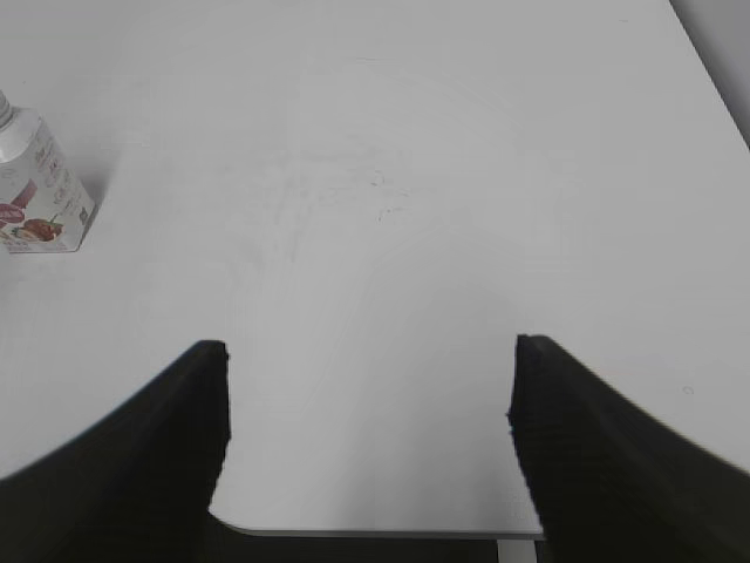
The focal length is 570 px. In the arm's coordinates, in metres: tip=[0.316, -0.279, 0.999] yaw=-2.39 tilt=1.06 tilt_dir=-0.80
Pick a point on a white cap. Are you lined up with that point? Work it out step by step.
White cap: at (6, 112)
Going straight down, the gripper lands: below the image
Error right in the image ≈ -0.235 m
Error up in the image ≈ 0.254 m
Image right, in the arm's axes = (cos(yaw), sin(yaw)) = (cos(-2.39), sin(-2.39)) = (-0.731, -0.683)
Image up, in the arm's axes = (-sin(yaw), cos(yaw)) = (0.683, -0.731)
Move = error right * image right + error up * image up = -0.235 * (-0.731, -0.683) + 0.254 * (0.683, -0.731) = (0.345, -0.025) m
Goal = tip + move = (0.316, -0.279) + (0.345, -0.025) = (0.661, -0.304) m
Length of the move = sqrt(0.345^2 + (-0.025)^2) = 0.346 m
Lined up (within 0.02 m)? 0.346 >= 0.02, so no
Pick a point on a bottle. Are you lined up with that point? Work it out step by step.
Bottle: at (45, 202)
Going straight down, the gripper lands: below the image
Error right in the image ≈ -0.231 m
Error up in the image ≈ 0.230 m
Image right, in the arm's axes = (cos(yaw), sin(yaw)) = (cos(-2.39), sin(-2.39)) = (-0.731, -0.683)
Image up, in the arm's axes = (-sin(yaw), cos(yaw)) = (0.683, -0.731)
Move = error right * image right + error up * image up = -0.231 * (-0.731, -0.683) + 0.230 * (0.683, -0.731) = (0.326, -0.010) m
Goal = tip + move = (0.316, -0.279) + (0.326, -0.010) = (0.642, -0.289) m
Length of the move = sqrt(0.326^2 + (-0.010)^2) = 0.326 m
Lined up (within 0.02 m)? 0.326 >= 0.02, so no
